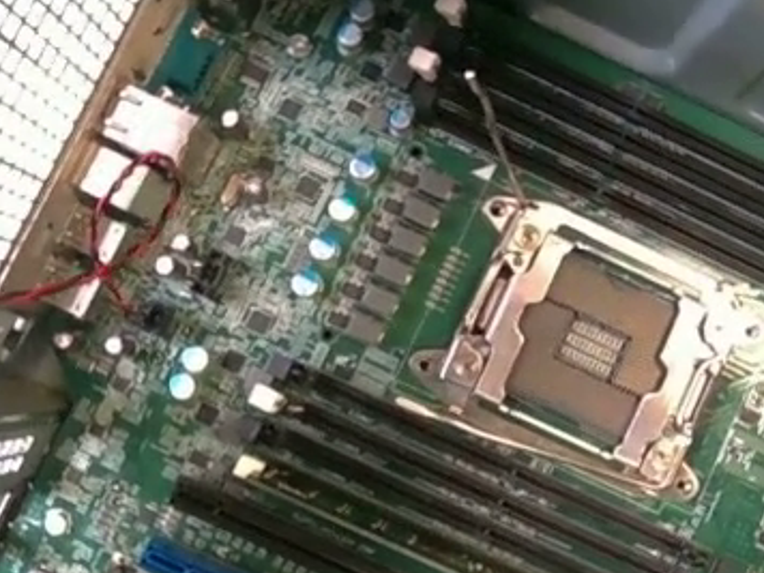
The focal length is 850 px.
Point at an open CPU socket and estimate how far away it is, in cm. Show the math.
Pixel: (582, 348)
Opposite edges: (473, 303), (708, 391)
Span in pixels = √((708 − 473)² + (391 − 303)²) = 251 px
Real span ≈ 8.2 cm
Distance from the camera = focal length × real span / span in pixels = 850 × 8.2 / 251 = 27.8 cm
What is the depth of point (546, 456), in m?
0.270
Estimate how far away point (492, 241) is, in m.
0.278
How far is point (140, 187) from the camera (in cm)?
24.4
